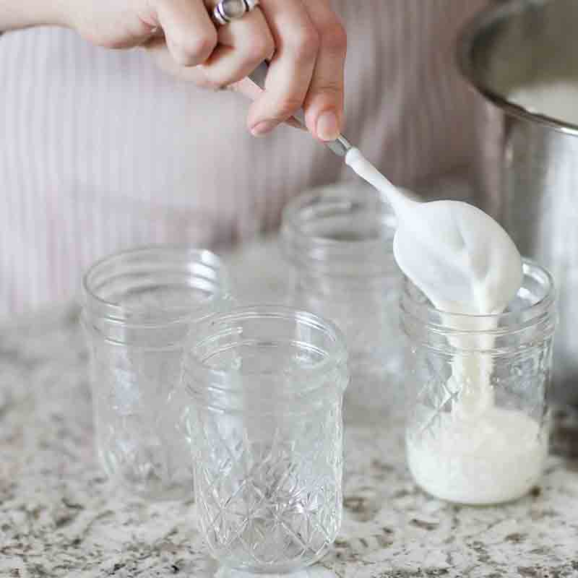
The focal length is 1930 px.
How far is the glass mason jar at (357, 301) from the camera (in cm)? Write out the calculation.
Endpoints: (331, 184), (366, 418)
True span ≈ 11.6 cm
Span in the image = √((366 − 331)² + (418 − 184)²) = 237 px
Distance = focal length × true span ÷ span in the image = 1930 × 11.6 ÷ 237 = 94.5 cm
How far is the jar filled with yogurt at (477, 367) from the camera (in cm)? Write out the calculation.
Endpoints: (523, 259), (527, 492)
True span ≈ 10.3 cm
Span in the image = √((527 − 523)² + (492 − 259)²) = 233 px
Distance = focal length × true span ÷ span in the image = 1930 × 10.3 ÷ 233 = 85.3 cm
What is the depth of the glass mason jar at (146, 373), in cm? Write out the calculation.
Endpoints: (154, 246), (154, 498)
True span ≈ 11.3 cm
Span in the image = 498 − 246 = 252 px
Distance = focal length × true span ÷ span in the image = 1930 × 11.3 ÷ 252 = 86.5 cm
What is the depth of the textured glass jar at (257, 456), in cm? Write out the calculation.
Endpoints: (266, 305), (266, 575)
True span ≈ 11.4 cm
Span in the image = 575 − 305 = 270 px
Distance = focal length × true span ÷ span in the image = 1930 × 11.4 ÷ 270 = 81.5 cm
